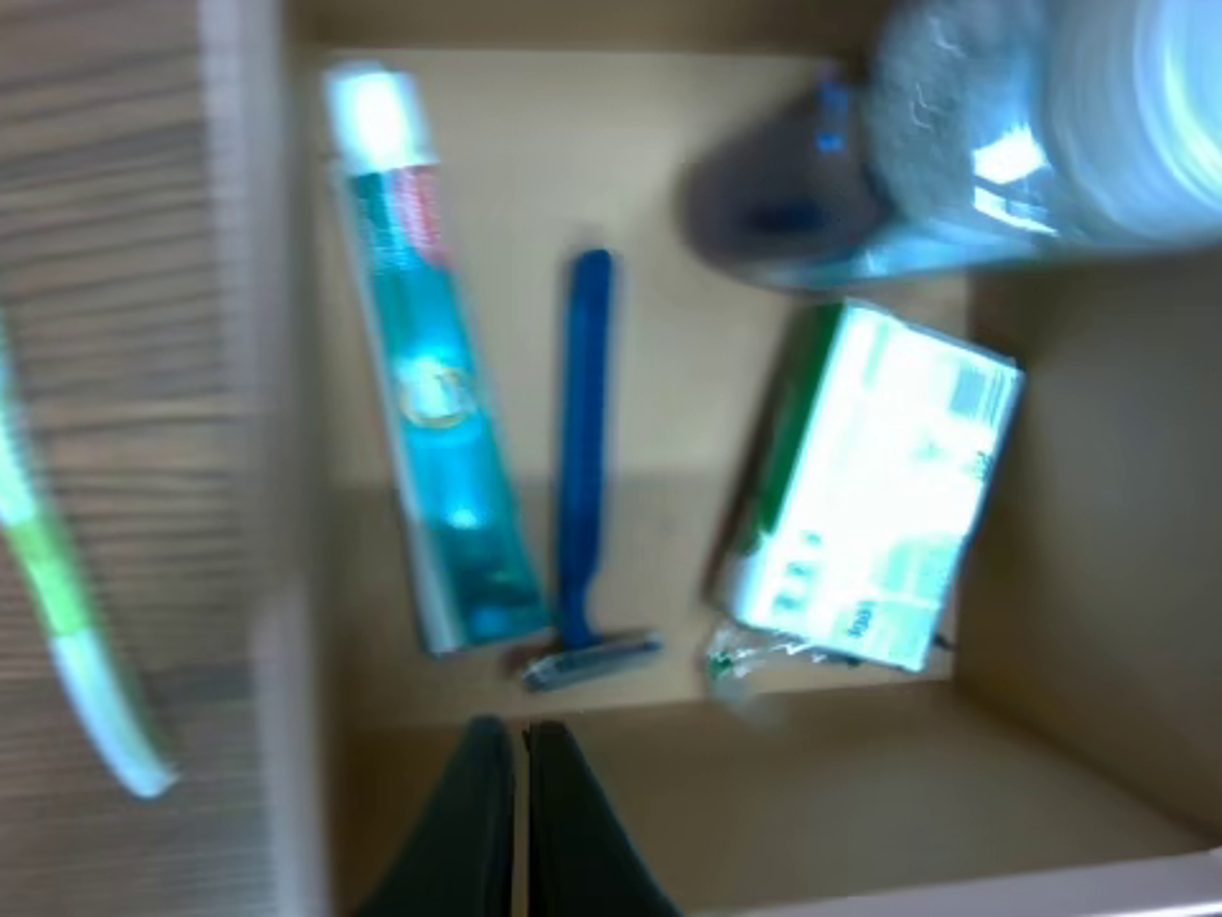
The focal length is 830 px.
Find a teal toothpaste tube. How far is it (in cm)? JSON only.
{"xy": [434, 419], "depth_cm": 20.4}
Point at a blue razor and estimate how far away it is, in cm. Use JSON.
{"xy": [584, 447], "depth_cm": 22.5}
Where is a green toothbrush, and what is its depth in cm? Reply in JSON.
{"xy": [11, 520], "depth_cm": 20.9}
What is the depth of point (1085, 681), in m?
0.20
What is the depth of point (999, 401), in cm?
21.2
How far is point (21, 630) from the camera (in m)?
0.21
